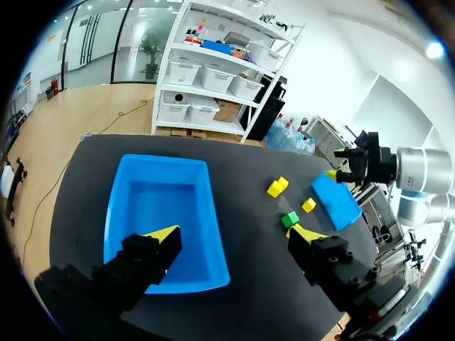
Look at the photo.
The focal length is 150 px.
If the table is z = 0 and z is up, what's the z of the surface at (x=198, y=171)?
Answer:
5.2 centimetres
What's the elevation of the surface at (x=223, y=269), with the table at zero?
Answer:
7.0 centimetres
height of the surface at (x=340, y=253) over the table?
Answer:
23.3 centimetres
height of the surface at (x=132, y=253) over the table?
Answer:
19.0 centimetres
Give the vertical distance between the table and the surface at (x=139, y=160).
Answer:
6.5 centimetres
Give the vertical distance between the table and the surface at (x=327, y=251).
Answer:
23.0 centimetres
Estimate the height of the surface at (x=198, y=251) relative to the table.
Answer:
0.0 centimetres
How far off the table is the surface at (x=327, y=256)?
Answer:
22.9 centimetres
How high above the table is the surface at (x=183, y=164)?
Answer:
6.7 centimetres
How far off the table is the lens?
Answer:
27.7 centimetres
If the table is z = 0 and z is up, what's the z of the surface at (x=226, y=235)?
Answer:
0.0 centimetres
